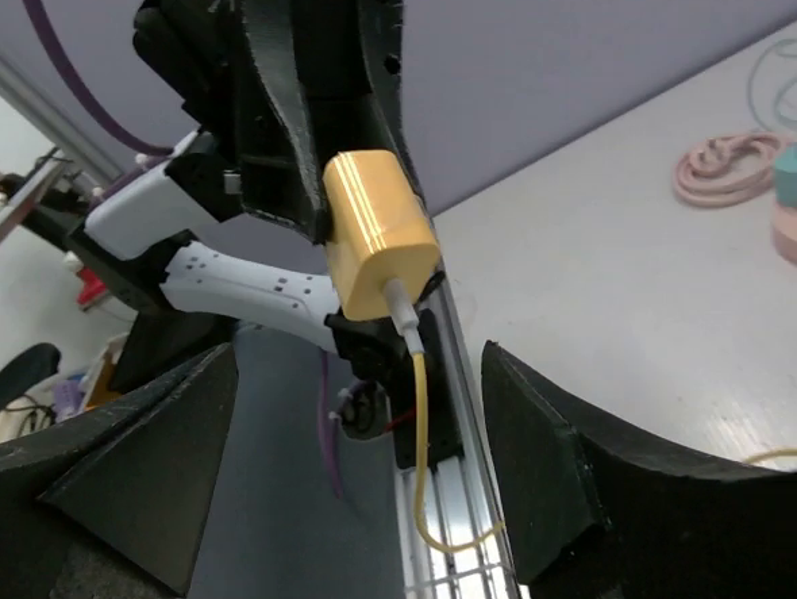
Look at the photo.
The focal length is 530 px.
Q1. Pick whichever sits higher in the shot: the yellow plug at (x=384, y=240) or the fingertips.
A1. the yellow plug at (x=384, y=240)

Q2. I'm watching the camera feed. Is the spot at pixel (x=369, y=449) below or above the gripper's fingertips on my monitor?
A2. below

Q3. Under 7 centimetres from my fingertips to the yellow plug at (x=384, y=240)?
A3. yes

